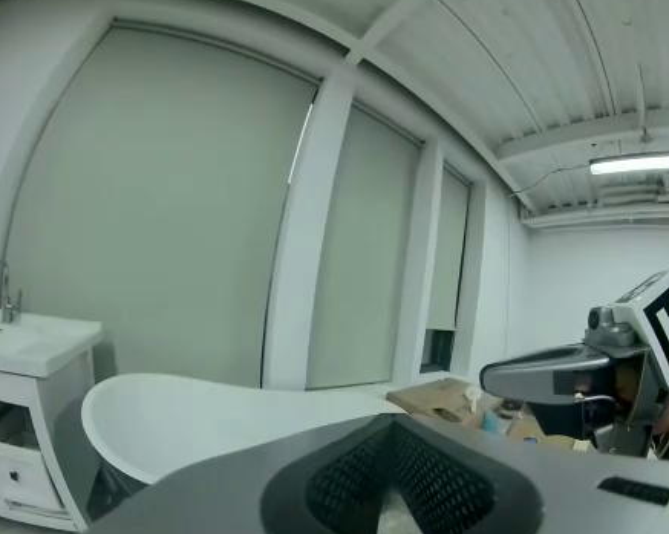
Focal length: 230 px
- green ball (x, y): not in the image
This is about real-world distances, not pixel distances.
- direct distance the point at (438, 195)–the point at (446, 190): 0.45 m
- distance from camera to the bathtub at (207, 418): 0.85 m
- estimated depth of the point at (407, 196): 1.84 m
